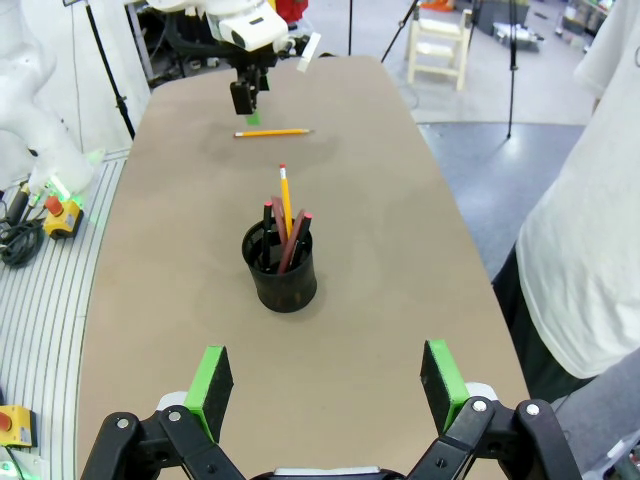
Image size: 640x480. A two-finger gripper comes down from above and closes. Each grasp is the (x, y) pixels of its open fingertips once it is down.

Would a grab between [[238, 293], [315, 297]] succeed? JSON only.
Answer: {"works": false, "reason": "slips"}

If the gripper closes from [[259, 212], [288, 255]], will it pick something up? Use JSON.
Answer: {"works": true}

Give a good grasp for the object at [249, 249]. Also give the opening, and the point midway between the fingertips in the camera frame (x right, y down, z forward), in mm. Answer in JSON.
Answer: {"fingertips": [[242, 271], [316, 272]], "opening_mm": 90, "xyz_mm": [-49, 25, 431]}

